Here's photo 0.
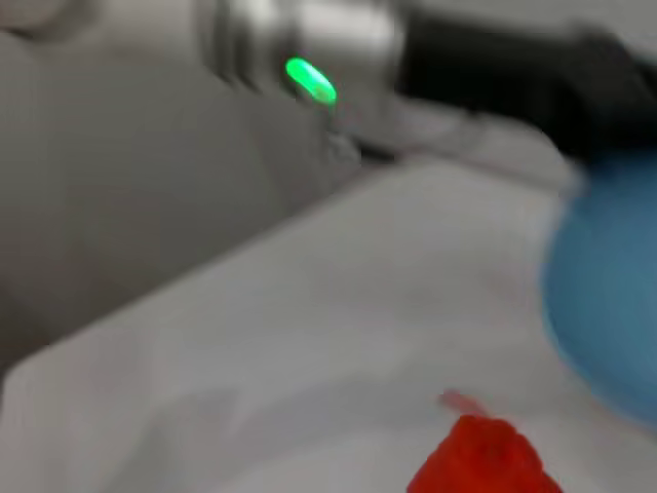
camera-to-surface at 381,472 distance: 0.374 m
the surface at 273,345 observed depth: 0.516 m
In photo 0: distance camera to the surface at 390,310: 0.501 m
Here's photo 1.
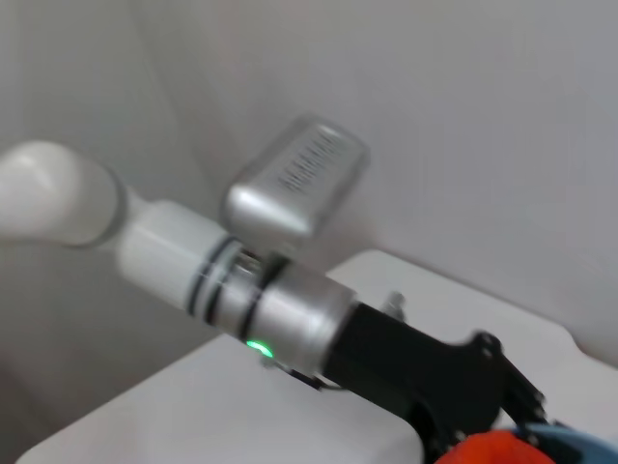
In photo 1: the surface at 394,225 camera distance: 0.837 m
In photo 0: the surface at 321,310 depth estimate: 0.533 m
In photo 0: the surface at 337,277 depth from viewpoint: 0.567 m
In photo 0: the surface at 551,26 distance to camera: 0.529 m
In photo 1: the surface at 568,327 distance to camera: 0.636 m
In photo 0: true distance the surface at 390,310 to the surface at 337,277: 0.082 m
